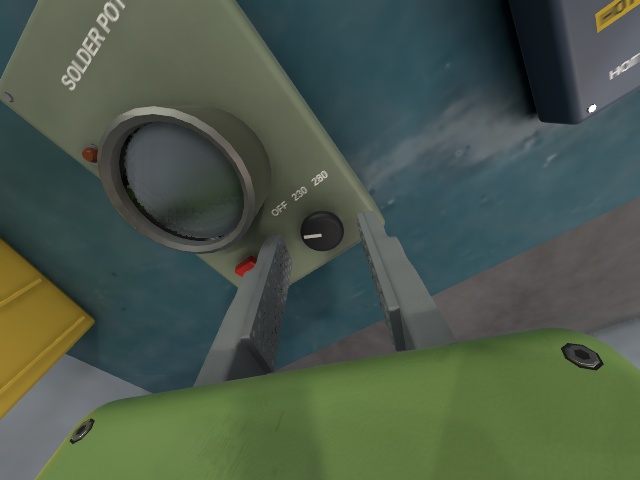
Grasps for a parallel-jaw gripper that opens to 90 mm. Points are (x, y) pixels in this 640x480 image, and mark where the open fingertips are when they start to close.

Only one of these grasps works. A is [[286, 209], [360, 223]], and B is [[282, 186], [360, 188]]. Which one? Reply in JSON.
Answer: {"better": "A", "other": "misses"}

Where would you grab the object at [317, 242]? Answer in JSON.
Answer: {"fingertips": [[286, 223], [357, 222]]}

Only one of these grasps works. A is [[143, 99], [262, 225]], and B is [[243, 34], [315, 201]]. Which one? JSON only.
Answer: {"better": "A", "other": "slips"}

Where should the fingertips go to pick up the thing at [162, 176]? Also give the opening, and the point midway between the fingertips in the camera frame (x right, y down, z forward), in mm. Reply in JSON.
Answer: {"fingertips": [[148, 90], [257, 232]], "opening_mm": 90, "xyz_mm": [-63, -39, 132]}

